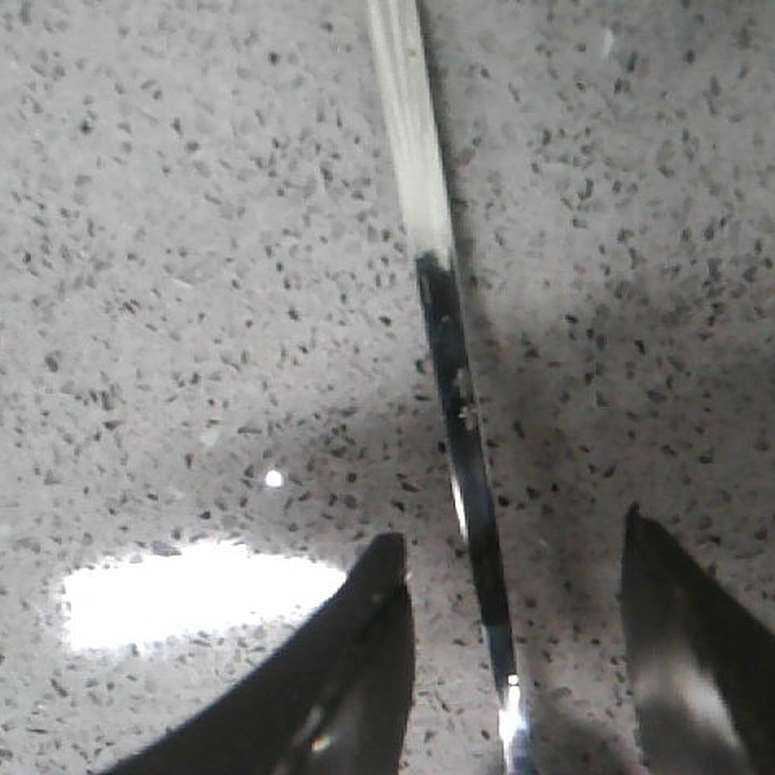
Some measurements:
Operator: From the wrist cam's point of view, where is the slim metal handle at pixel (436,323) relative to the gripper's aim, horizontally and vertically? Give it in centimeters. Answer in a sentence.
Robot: Jog 1.5 centimeters left and 2.9 centimeters up.
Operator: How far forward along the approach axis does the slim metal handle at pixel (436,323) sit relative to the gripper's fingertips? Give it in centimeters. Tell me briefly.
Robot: 3.7 centimeters ahead.
